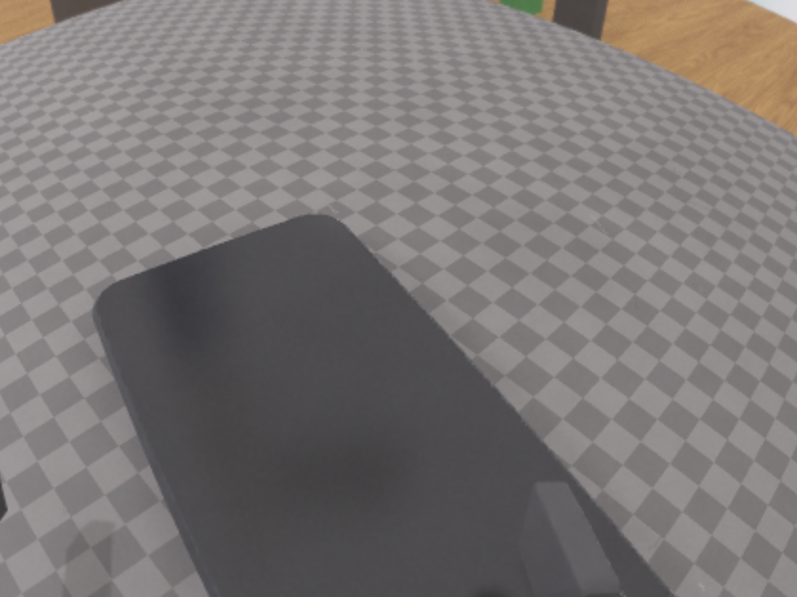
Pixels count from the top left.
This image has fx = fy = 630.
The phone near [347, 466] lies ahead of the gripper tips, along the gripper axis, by 1 in.
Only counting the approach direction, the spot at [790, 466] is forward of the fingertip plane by 1 in.
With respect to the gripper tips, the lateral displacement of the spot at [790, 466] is 5 in right.
